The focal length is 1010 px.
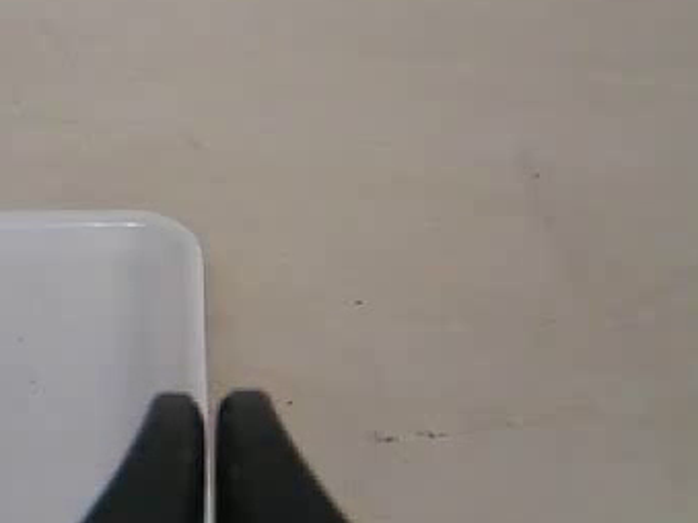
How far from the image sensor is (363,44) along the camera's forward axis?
0.58 metres

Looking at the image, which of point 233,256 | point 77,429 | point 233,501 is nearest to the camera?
point 233,501

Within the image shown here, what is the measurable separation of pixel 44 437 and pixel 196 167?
0.17m

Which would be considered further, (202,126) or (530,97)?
(530,97)

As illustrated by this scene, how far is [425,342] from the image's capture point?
395 millimetres

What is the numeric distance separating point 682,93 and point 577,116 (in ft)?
0.22

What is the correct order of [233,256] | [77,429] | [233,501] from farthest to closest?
1. [233,256]
2. [77,429]
3. [233,501]

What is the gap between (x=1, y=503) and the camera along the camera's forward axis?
316mm

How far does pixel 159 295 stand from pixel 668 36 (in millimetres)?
375

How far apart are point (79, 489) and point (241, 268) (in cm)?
12.4

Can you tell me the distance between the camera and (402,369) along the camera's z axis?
1.255ft

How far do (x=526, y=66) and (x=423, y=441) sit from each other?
11.35 inches

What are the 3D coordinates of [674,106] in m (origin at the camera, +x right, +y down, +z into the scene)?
(0.169, -0.082, 0.556)

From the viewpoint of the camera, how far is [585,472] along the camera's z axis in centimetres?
35.5

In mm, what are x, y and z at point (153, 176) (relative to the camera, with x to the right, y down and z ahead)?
(-90, -39, 463)

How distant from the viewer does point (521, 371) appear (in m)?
0.39

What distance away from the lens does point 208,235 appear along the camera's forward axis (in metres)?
0.43

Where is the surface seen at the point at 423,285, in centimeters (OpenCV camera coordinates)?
(3.0, 0.9, 42.1)

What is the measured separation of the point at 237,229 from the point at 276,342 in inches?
2.82

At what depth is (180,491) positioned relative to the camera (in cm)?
9.1

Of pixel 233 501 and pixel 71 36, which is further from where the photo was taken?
pixel 71 36

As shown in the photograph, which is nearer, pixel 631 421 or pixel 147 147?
pixel 631 421

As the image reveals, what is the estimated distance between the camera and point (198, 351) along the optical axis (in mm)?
371
